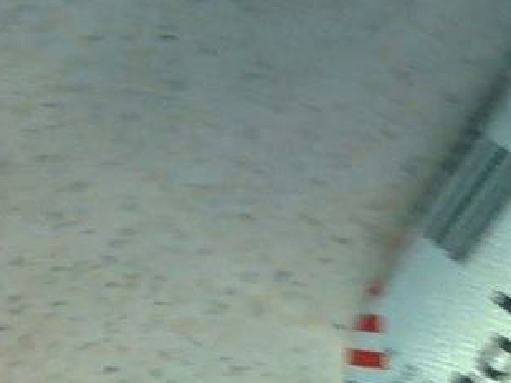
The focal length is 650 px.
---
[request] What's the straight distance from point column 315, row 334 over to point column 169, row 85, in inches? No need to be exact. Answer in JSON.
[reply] {"result_in": 3}
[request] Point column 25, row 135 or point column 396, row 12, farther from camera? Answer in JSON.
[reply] {"result": "point column 25, row 135"}
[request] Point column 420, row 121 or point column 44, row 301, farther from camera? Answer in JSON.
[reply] {"result": "point column 44, row 301"}
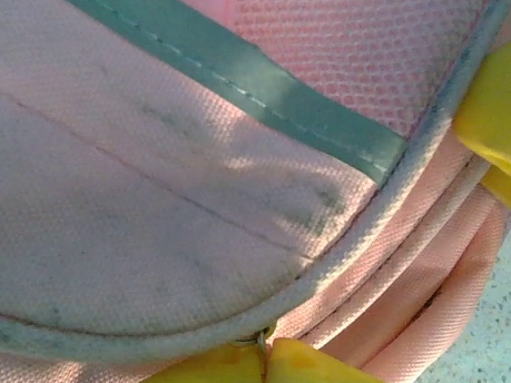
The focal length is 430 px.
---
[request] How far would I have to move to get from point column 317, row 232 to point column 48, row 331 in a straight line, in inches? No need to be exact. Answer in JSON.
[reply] {"result_in": 2}
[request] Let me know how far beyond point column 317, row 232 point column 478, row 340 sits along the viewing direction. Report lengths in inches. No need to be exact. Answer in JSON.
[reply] {"result_in": 5}
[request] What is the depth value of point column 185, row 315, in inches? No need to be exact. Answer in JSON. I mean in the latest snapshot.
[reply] {"result_in": 3}
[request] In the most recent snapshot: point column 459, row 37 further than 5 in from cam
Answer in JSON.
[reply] {"result": false}
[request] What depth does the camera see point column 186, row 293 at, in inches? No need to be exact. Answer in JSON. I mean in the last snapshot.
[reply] {"result_in": 3}
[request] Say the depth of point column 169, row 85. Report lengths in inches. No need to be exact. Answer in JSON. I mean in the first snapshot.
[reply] {"result_in": 7}
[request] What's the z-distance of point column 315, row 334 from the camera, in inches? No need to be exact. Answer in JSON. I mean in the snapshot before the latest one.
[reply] {"result_in": 7}
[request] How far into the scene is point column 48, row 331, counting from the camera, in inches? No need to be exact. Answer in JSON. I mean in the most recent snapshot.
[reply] {"result_in": 3}
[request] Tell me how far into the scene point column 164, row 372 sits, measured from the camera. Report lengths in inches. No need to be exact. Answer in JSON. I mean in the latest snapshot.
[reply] {"result_in": 3}
